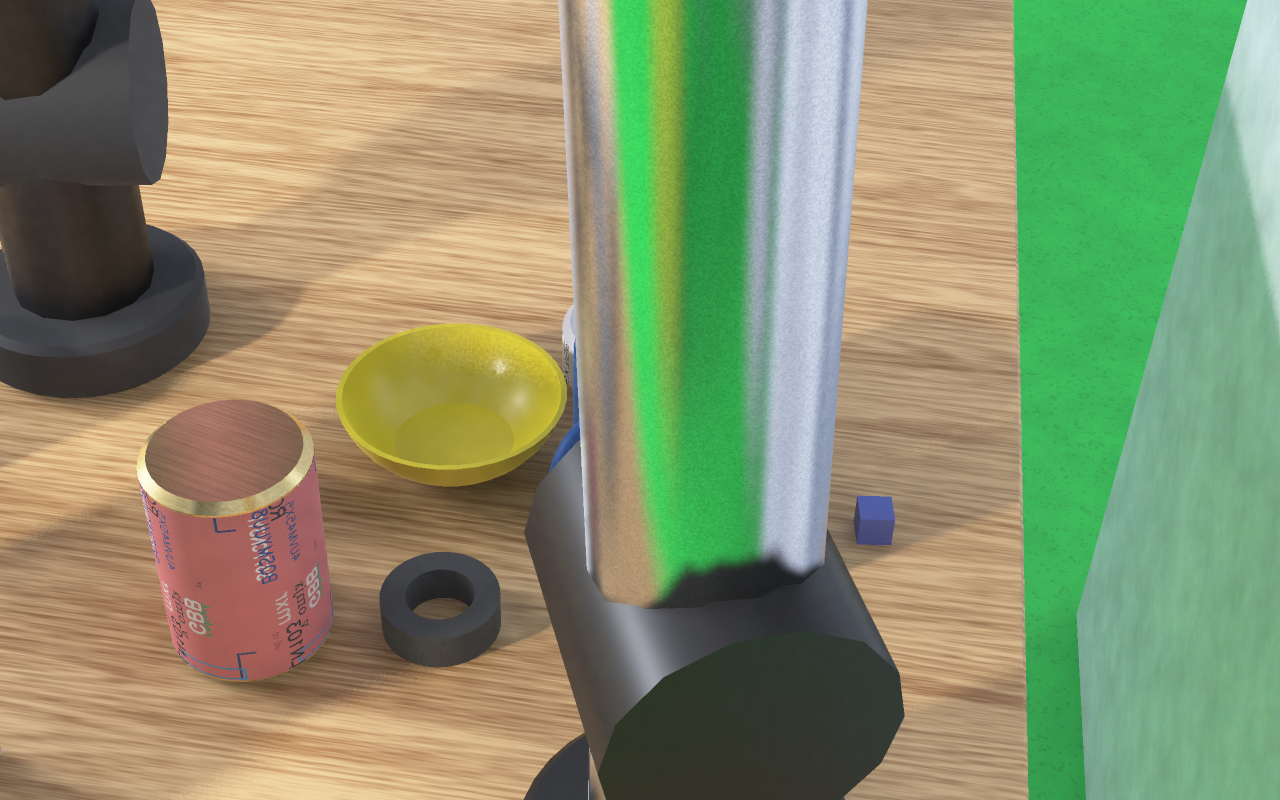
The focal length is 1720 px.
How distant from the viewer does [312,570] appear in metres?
0.756

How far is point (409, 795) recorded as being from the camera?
2.392 feet

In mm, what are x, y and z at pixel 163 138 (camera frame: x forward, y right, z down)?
(909, -252, -138)

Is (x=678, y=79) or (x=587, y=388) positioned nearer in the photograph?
(x=678, y=79)

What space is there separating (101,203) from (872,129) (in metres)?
0.524

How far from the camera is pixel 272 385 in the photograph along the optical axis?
3.073ft

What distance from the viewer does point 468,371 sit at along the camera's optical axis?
927 millimetres

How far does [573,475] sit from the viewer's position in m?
0.600

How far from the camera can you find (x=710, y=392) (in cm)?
47.9

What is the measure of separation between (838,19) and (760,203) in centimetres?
5.1

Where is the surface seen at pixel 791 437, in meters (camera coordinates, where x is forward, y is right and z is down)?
(0.501, 0.044, 0.011)

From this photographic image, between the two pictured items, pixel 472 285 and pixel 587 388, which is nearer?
pixel 587 388

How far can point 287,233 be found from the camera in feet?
3.442

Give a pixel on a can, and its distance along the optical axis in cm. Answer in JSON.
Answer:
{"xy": [238, 538], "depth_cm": 71.4}

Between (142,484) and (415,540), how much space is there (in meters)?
0.166

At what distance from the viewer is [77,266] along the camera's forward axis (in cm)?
89.9

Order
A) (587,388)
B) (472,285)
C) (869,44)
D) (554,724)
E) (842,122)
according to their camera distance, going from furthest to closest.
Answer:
(869,44), (472,285), (554,724), (587,388), (842,122)

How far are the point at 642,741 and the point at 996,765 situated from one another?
26.7 centimetres
